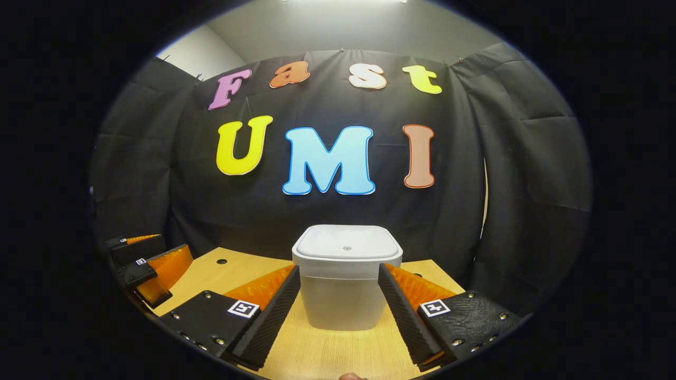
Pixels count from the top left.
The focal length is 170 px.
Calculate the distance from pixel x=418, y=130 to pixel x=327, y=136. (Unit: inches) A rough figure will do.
About 15in apart.
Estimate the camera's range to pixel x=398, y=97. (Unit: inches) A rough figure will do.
Looks like 24in.
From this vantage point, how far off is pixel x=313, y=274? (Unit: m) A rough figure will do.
Close to 0.24m.
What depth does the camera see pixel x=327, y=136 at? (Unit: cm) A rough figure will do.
62cm, roughly.
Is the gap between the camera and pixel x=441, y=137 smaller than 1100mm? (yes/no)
yes
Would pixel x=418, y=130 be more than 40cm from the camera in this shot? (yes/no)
yes
